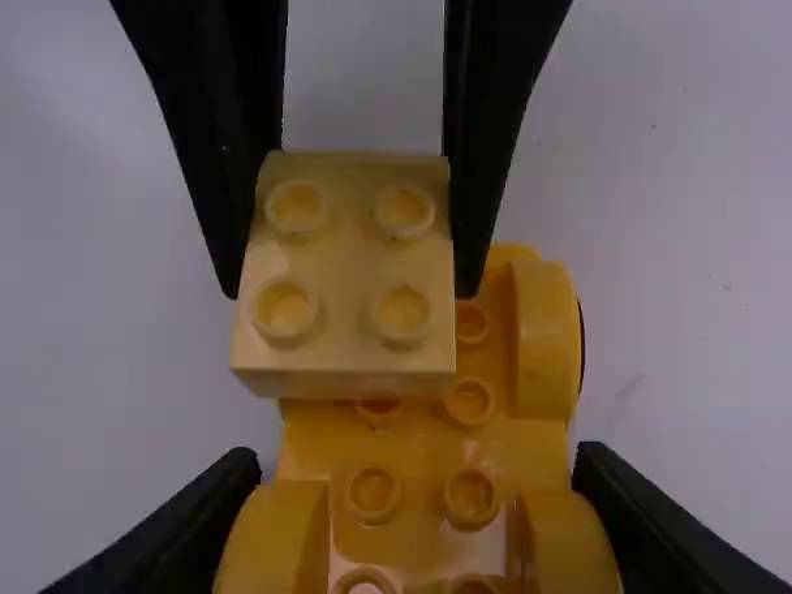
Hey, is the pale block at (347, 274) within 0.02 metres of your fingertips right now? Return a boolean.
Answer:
false
